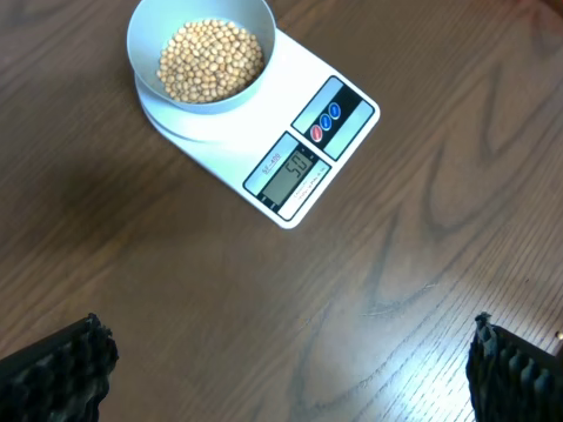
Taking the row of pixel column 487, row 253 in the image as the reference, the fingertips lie below it.
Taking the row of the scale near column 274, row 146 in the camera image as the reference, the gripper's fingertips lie below it.
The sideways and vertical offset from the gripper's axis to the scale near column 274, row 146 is 2cm left and 3cm down.
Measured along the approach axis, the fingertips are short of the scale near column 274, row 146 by 28cm.
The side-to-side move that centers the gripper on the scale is 2cm left.
